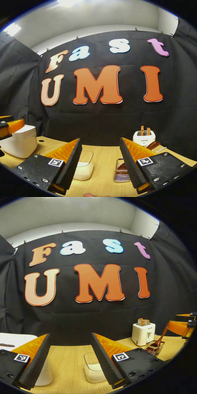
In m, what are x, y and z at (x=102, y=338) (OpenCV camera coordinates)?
(0.011, 0.080, 0.129)

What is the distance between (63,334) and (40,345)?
0.551 metres

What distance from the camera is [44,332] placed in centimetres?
51.5

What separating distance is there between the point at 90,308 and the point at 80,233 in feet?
2.989

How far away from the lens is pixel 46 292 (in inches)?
21.73

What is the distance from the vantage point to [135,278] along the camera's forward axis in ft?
2.194

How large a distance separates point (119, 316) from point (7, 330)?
3.203 ft

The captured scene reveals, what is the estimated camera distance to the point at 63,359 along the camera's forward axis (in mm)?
359

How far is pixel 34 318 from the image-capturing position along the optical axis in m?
0.522

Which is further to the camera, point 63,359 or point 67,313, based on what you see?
point 67,313

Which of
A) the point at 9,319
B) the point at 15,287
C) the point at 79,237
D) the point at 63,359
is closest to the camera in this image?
the point at 63,359

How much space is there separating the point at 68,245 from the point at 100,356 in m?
0.910

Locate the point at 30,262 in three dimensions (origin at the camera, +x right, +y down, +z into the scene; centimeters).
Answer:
(-64.6, -40.0, 61.6)

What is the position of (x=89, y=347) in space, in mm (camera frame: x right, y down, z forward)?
(-34, 443, 550)

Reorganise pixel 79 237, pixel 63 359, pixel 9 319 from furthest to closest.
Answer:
1. pixel 79 237
2. pixel 9 319
3. pixel 63 359

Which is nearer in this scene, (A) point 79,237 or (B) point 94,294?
(B) point 94,294

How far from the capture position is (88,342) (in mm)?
585

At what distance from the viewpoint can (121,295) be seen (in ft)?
2.046

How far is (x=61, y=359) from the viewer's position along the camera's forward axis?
1.164 feet

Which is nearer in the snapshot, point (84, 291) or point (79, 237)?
point (84, 291)

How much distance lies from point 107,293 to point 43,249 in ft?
2.701

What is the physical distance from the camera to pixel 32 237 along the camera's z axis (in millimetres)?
714

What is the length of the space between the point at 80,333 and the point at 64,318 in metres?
0.180
